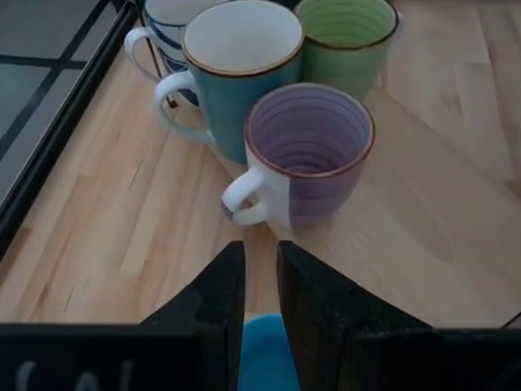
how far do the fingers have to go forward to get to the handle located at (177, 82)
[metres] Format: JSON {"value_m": 0.197}
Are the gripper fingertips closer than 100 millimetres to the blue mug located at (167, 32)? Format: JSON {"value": false}
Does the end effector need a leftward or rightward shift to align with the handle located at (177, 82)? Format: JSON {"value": "left"}
